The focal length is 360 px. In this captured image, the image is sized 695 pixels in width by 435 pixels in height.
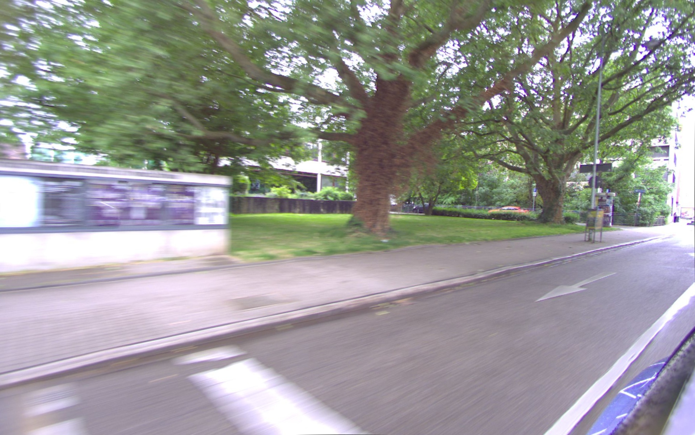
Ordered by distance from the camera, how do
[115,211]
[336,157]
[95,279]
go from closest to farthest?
[95,279], [115,211], [336,157]

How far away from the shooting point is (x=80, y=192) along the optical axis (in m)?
6.64

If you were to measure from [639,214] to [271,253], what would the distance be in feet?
133

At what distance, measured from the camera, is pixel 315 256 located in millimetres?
8873

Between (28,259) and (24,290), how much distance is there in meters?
1.17

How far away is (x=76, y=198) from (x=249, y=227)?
934 cm

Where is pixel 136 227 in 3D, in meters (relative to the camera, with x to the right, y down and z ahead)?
(-4.11, 0.28, 7.17)

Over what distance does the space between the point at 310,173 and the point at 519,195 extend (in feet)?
90.0

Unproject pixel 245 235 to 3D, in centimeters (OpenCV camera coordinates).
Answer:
(-323, 72, 1195)

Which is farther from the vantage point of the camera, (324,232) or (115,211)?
(324,232)

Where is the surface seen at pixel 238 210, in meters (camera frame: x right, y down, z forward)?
(-7.69, -0.22, 26.50)

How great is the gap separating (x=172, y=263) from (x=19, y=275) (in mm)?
2289

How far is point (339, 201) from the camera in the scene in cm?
3480

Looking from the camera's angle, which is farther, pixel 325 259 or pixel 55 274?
pixel 325 259

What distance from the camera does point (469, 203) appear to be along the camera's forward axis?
49491mm

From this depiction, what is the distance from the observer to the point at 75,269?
251 inches

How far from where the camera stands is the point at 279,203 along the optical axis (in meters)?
29.3

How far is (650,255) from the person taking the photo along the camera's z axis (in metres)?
12.9

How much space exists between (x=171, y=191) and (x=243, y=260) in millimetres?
2091

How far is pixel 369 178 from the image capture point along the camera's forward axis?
42.4ft

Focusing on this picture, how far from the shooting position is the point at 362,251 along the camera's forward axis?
390 inches

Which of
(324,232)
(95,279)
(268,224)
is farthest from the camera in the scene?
(268,224)
